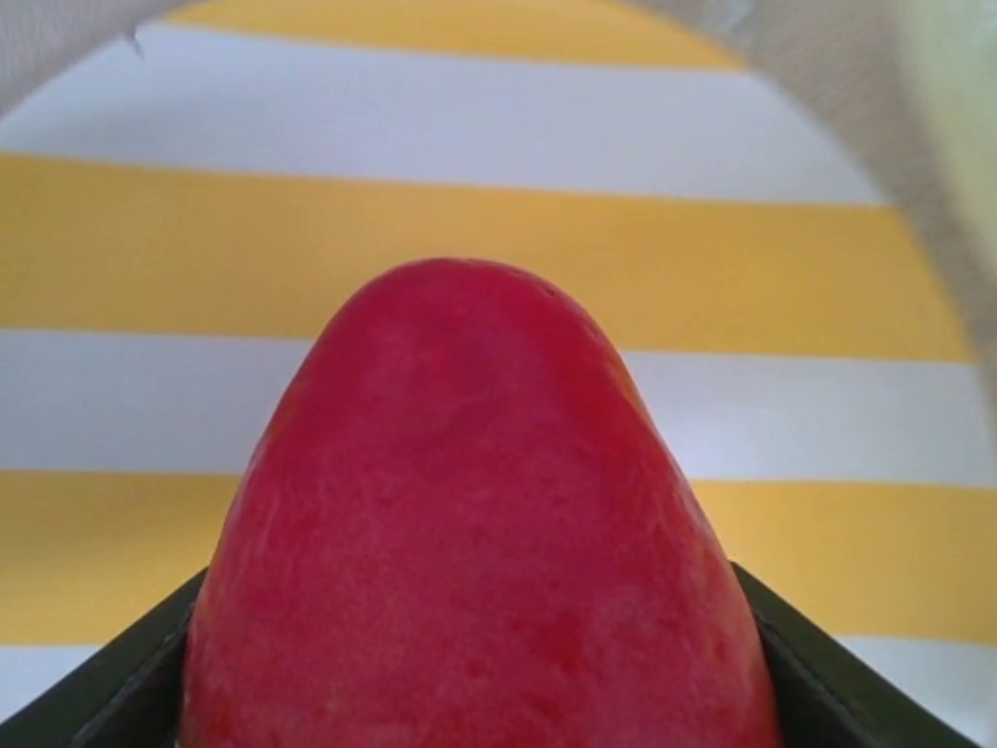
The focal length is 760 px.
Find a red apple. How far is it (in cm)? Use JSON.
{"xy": [473, 605], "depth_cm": 6.7}
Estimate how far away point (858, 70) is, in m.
0.186
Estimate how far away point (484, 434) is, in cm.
7.6
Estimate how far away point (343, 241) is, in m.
0.162
